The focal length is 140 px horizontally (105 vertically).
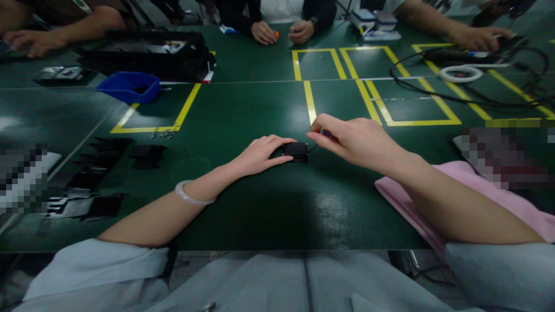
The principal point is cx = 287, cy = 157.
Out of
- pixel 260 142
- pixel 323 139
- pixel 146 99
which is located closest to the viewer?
pixel 323 139

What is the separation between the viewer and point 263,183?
28.5 centimetres

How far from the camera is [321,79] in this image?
47.8 cm

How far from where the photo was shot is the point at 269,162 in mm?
274

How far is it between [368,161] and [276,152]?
0.665 ft

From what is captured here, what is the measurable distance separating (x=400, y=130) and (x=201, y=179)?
0.48 metres

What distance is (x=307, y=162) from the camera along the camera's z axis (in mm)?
311

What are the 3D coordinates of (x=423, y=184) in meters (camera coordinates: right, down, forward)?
(0.155, 0.041, 0.157)

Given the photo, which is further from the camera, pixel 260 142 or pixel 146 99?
pixel 146 99

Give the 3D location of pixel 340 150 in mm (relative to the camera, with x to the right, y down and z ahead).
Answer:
(65, -12, 172)

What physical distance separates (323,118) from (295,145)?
136mm

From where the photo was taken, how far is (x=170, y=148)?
1.117ft

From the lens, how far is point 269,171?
0.29 metres

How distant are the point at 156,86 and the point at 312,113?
498 mm

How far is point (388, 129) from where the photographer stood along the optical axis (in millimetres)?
356

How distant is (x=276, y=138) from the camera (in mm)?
287

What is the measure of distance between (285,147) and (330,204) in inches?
7.12

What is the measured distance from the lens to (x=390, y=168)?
15.6cm

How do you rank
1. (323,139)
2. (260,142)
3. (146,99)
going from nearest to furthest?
(323,139)
(260,142)
(146,99)

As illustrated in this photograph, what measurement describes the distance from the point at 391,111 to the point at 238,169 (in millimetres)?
459

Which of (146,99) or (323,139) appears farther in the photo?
(146,99)

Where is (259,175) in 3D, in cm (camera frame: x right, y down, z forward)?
(-6.0, 5.0, 28.8)
